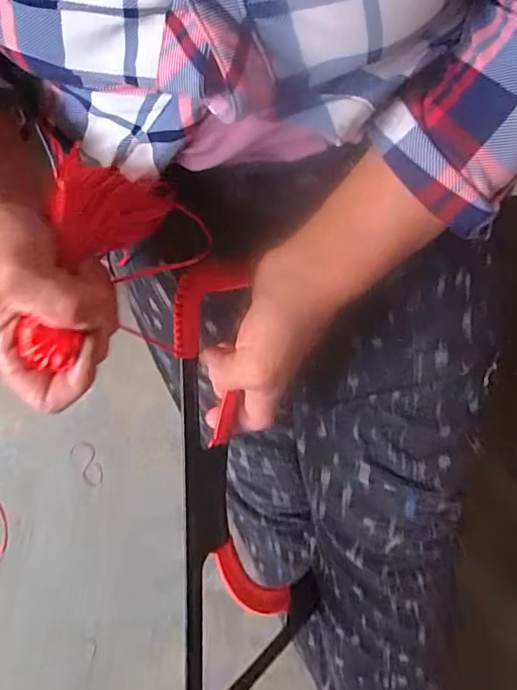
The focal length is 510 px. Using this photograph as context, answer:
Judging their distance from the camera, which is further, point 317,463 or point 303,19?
point 317,463

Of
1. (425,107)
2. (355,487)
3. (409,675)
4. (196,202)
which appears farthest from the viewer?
(409,675)

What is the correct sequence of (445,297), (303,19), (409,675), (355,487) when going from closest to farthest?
(303,19)
(445,297)
(355,487)
(409,675)

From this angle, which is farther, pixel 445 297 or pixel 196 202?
pixel 445 297

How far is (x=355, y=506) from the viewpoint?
465 millimetres

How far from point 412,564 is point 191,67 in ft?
1.360

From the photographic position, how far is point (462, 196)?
288mm

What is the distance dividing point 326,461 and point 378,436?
52 millimetres

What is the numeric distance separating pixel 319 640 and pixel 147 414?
322 millimetres

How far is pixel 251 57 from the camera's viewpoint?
0.233 meters

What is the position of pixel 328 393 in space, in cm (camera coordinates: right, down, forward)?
(5.4, 3.3, 45.5)

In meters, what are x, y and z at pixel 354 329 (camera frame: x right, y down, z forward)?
(0.073, -0.018, 0.428)

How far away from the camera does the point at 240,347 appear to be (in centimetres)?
32.7

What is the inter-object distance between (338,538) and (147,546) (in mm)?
344

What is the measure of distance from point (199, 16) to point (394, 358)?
0.288 metres

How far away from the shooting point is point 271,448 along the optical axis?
48.5 centimetres

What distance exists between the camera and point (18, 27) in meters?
0.231

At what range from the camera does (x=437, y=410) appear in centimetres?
43.4

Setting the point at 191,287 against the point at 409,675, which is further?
the point at 409,675

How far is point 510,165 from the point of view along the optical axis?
28.3cm

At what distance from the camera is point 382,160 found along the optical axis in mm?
297

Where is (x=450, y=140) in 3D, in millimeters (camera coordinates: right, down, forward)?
(105, -116, 283)

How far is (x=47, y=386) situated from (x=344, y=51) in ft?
0.775
